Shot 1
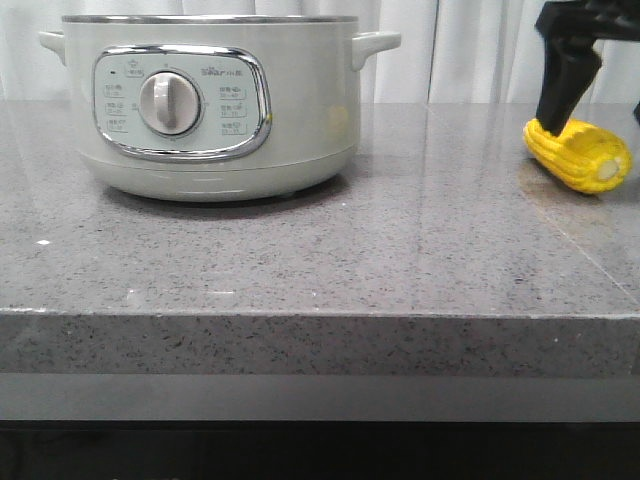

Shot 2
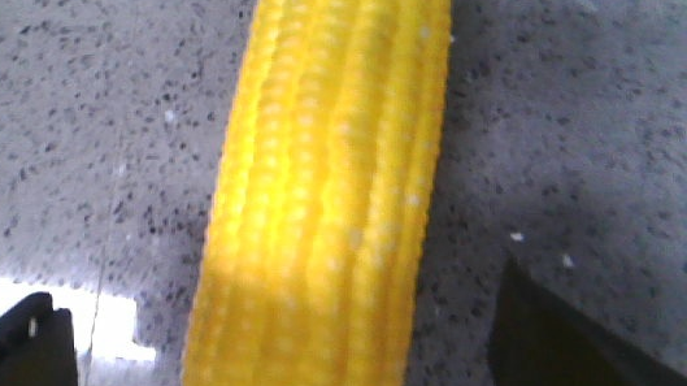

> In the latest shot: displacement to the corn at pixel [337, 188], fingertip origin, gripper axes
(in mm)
right by 11 mm, up by 19 mm, forward by 22 mm
